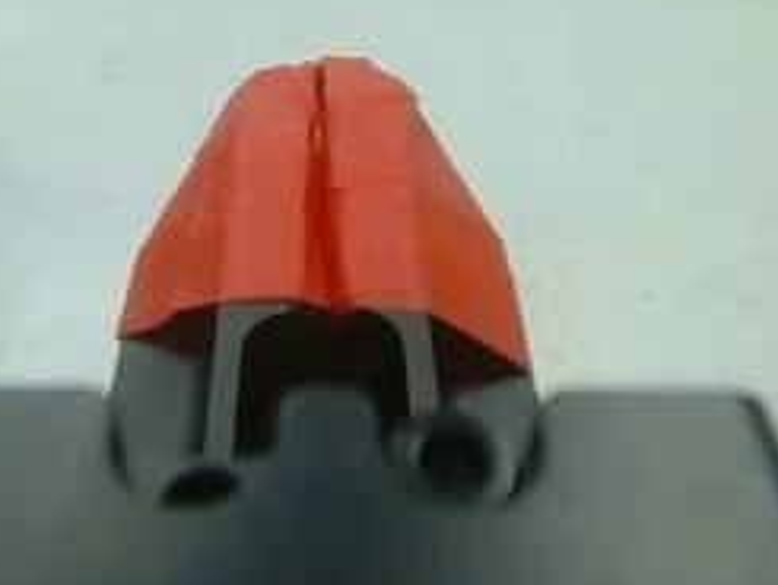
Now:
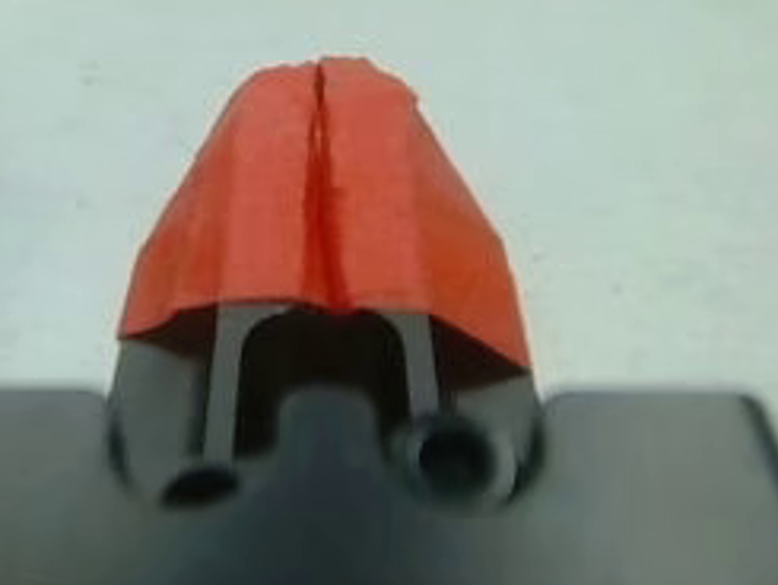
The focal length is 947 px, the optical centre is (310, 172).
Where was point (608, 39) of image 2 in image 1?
[628, 36]
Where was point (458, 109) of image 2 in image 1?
[479, 107]
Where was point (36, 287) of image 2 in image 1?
[56, 289]
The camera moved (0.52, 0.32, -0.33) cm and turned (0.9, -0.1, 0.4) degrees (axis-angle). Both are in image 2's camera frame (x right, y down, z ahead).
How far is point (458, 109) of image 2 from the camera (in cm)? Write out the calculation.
Match in image 1: (479, 107)
Lens distortion: small
With the camera's turn undone = (479, 107) rotated by (-0.9, 0.1, -0.4) degrees = (480, 121)
Shift in x = 480 − 458 = 22 px
Pixels from centre = 480 − 310 = 170 px
Depth = (focal length × move right − pixels from centre × move ahead) / shift = (947 × 0.52 − 170 × (-0.33)) / 22 = (492.44 − (-56.1)) / 22 = 548.54 / 22 = 24.9 cm
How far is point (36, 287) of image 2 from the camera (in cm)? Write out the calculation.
Match in image 1: (56, 289)
Lens distortion: small
With the camera's turn undone = (56, 289) rotated by (-0.9, 0.1, -0.4) degrees = (58, 306)
Shift in x = 58 − 36 = 22 px
Pixels from centre = 58 − 310 = -252 px
Depth = (focal length × move right − pixels from centre × move ahead) / shift = (947 × 0.52 − (-252) × (-0.33)) / 22 = (492.44 − 83.16) / 22 = 409.28 / 22 = 18.6 cm
